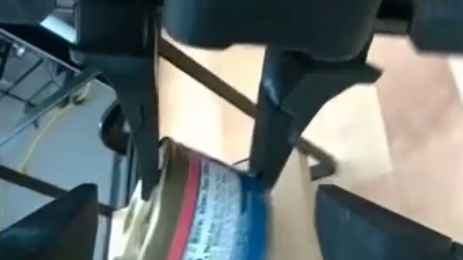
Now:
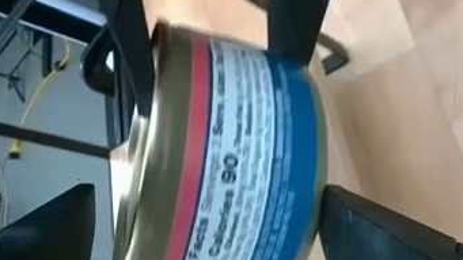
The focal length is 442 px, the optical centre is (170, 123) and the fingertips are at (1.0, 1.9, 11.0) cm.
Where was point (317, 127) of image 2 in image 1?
[266, 244]
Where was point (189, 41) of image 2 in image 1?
[187, 162]
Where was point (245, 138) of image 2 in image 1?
[212, 248]
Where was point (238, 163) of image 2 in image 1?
out of view
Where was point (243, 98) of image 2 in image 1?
[217, 217]
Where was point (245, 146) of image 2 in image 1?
[211, 254]
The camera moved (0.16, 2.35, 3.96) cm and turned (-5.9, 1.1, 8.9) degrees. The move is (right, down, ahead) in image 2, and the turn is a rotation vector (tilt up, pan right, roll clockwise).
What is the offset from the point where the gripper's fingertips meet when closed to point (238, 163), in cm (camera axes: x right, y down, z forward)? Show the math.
In image 1: out of view, so can't triangulate
Estimated depth ≈ 9.5 cm
Right of the camera = (x − centre x) × depth / focal length = (238 − 170) × 9.5 / 442 = 1.5 cm
Down from the camera = (y − centre y) × depth / focal length = (163 − 123) × 9.5 / 442 = 0.9 cm
Offset = (right, down, depth) − fingertips = (1.5, 0.9, 9.5) − (1.0, 1.9, 11.0) = (0.5, -1.0, -1.5) cm
Is that point where the fingertips would close? maybe
